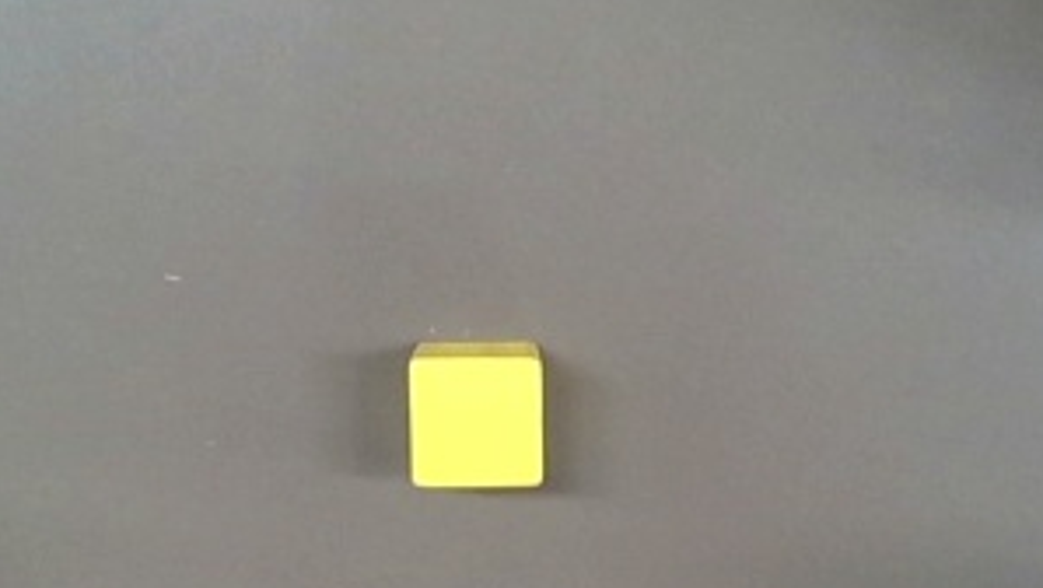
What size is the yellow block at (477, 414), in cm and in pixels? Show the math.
True size ≈ 5.4 cm
Edges: (477, 344), (477, 488)
Size in pixels = 488 - 344 = 144 px
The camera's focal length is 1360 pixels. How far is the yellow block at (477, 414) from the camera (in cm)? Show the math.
Distance = focal length · true size / size in pixels = 1360 · 5.4 / 144 = 51.0 cm
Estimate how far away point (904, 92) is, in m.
0.531
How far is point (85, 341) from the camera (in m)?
0.560
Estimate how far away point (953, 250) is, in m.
0.541
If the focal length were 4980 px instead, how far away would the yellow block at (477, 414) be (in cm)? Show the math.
Distance = focal length · true size / size in pixels = 4980 · 5.4 / 144 = 186.8 cm
